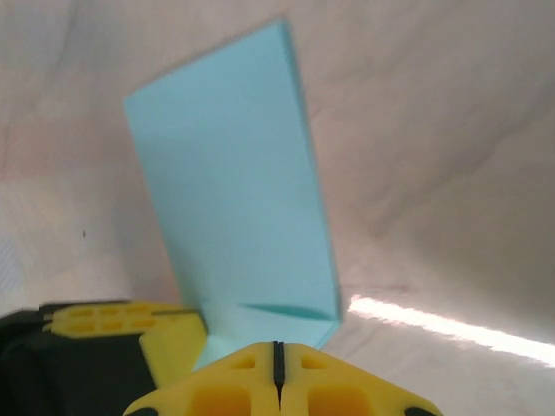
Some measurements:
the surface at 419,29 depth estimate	0.094 metres
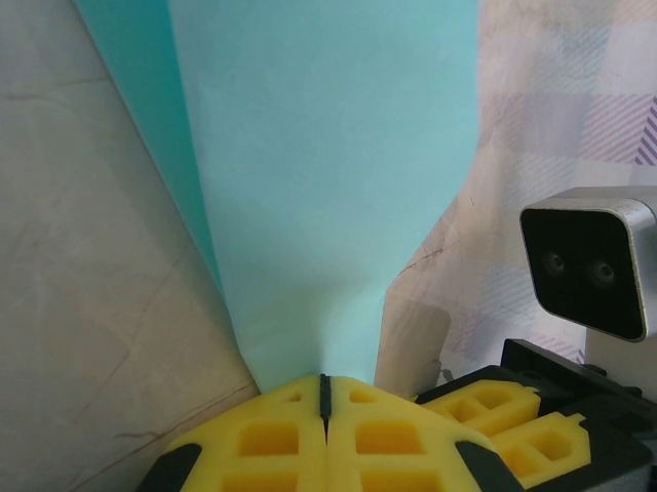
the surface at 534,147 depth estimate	0.176 metres
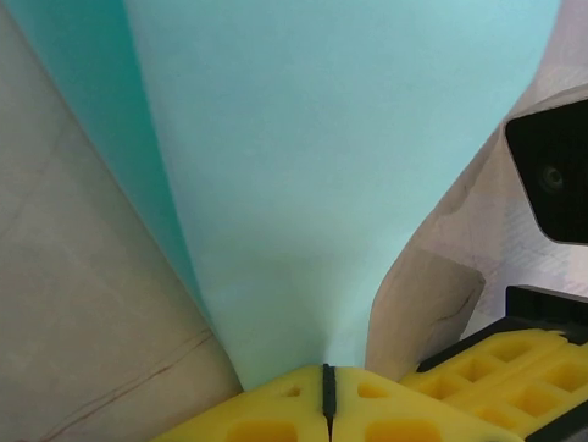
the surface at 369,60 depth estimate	0.082 metres
